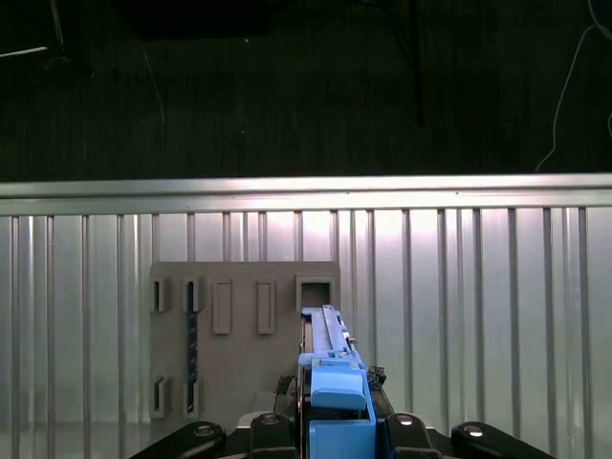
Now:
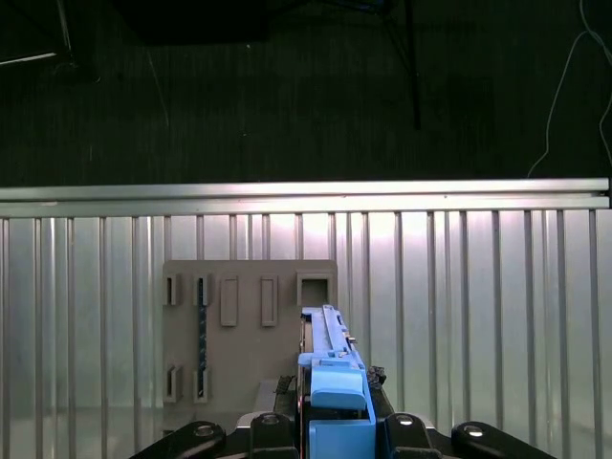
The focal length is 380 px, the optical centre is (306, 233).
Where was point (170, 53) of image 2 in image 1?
[166, 47]
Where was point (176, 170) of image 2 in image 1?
[172, 168]
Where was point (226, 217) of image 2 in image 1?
[219, 215]
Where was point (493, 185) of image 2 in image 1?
[509, 180]
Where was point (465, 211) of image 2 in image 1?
[479, 209]
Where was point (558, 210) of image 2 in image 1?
[580, 208]
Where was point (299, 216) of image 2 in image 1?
[299, 214]
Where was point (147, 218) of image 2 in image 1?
[134, 216]
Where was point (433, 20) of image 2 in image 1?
[437, 13]
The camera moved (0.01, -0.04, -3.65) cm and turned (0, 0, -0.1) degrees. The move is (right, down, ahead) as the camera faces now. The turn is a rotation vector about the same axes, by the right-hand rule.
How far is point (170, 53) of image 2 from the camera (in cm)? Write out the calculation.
In image 1: (166, 47)
Lens distortion: small
Corrected for the turn = (166, 47) rotated by (0, 0, 0.1) degrees = (166, 47)
Parallax in y = 47 − 53 = -6 px, too small to triangulate
Depth by eye ≈ 127.6 cm
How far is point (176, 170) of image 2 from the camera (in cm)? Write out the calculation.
In image 1: (172, 168)
Lens distortion: small
Corrected for the turn = (172, 168) rotated by (0, 0, 0.1) degrees = (172, 168)
Parallax in x = 172 − 176 = -4 px, too small to triangulate
Depth by eye ≈ 126.6 cm
